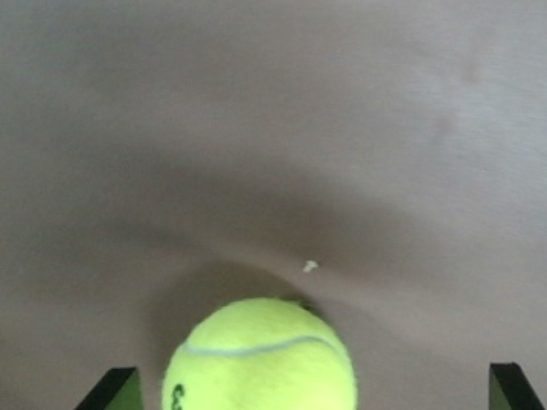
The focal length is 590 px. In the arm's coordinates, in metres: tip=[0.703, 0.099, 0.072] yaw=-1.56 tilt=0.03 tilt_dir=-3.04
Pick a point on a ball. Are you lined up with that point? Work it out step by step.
Ball: at (262, 401)
Going straight down, the gripper lands at: (322, 324)
Error right in the picture ≈ -0.017 m
Error up in the picture ≈ -0.015 m
Picture right, in the arm's axes = (cos(yaw), sin(yaw)) = (cos(-1.56), sin(-1.56)) = (0.011, -1.000)
Picture up, in the arm's axes = (-sin(yaw), cos(yaw)) = (1.000, 0.011)
Move = error right * picture right + error up * picture up = -0.017 * (0.011, -1.000) + (-0.015) * (1.000, 0.011) = (-0.015, 0.017) m
Target = tip + move = (0.703, 0.099) + (-0.015, 0.017) = (0.688, 0.116) m
Distance to move = sqrt((-0.015)^2 + 0.017^2) = 0.023 m
Lined up (within 0.02 m)? 0.023 >= 0.02, so no
